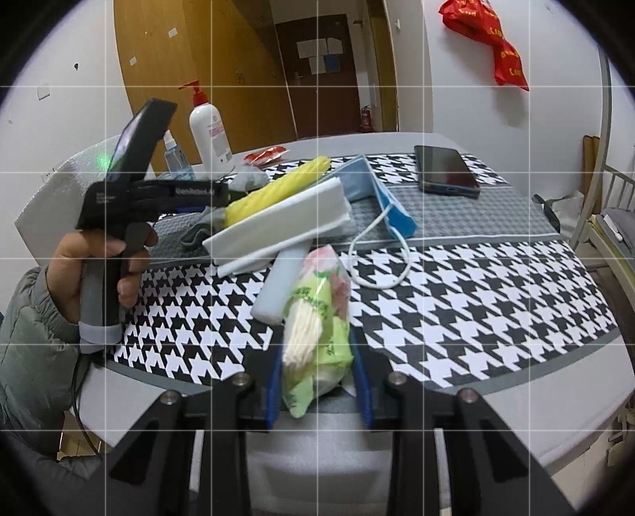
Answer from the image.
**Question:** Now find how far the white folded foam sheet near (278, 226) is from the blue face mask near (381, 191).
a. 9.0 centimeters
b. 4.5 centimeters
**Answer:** a

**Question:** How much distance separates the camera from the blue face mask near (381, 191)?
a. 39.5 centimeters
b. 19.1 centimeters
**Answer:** b

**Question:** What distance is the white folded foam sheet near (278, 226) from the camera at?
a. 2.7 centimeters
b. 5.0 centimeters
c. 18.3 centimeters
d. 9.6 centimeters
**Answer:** c

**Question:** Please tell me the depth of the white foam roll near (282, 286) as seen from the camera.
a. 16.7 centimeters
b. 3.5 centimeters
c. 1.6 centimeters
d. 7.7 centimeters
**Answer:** a

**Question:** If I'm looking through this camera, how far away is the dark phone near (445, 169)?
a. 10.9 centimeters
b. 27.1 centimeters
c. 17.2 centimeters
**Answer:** b

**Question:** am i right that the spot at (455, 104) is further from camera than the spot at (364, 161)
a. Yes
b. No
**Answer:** a

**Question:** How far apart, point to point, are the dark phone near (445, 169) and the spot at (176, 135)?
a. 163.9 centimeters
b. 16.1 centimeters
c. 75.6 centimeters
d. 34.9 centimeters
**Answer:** a

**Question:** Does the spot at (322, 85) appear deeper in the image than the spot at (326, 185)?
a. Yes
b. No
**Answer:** a

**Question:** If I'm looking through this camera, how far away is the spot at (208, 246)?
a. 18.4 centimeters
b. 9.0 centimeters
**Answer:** a

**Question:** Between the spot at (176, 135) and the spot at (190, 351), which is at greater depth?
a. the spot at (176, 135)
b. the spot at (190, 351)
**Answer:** a

